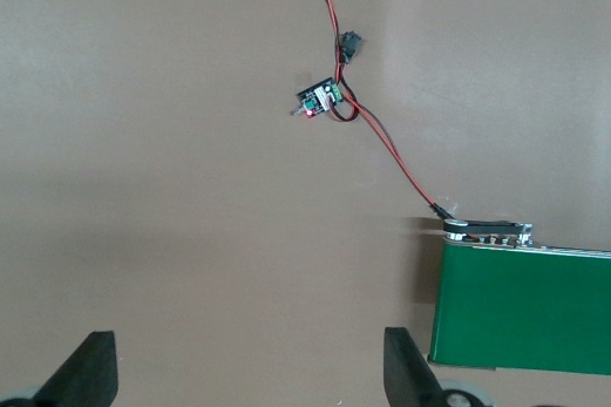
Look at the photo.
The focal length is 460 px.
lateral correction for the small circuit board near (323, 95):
right 0.062 m
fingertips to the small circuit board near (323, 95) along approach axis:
0.422 m
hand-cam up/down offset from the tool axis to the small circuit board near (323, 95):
up 0.117 m
